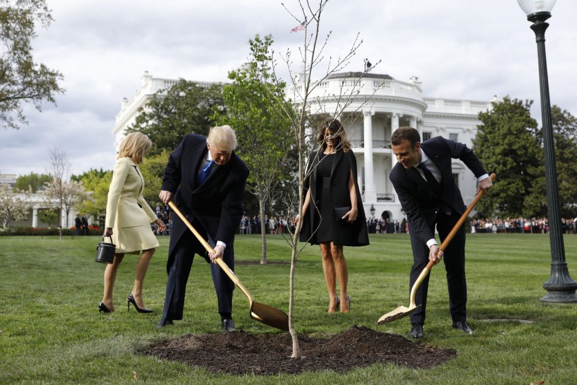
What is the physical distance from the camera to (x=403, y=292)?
858 cm

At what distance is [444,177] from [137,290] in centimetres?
351

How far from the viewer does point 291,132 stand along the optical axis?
53.1ft

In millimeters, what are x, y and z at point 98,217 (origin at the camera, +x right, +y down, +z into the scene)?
(-17788, 2299, 54656)

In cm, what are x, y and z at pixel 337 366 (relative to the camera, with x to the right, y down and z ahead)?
(33, 117, 393)

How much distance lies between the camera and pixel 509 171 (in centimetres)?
5441

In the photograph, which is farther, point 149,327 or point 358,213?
point 358,213

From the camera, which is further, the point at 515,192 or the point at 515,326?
the point at 515,192

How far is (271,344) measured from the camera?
4738mm

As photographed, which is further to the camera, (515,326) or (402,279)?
(402,279)

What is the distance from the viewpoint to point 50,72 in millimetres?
23281

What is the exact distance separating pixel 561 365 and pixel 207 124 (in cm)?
4123

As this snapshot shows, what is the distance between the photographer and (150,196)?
39156mm

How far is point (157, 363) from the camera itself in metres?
3.93

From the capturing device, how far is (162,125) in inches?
1732

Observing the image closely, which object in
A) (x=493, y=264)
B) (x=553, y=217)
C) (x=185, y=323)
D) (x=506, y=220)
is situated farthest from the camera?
(x=506, y=220)

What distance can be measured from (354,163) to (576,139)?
182 ft

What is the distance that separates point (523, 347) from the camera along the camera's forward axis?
4.54 metres

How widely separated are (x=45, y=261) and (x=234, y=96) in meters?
6.48

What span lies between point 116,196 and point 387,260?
11.6m

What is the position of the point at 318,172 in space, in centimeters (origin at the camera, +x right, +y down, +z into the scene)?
(35, -24, 678)

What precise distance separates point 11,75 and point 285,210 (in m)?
20.2

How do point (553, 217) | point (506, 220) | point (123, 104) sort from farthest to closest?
point (123, 104), point (506, 220), point (553, 217)
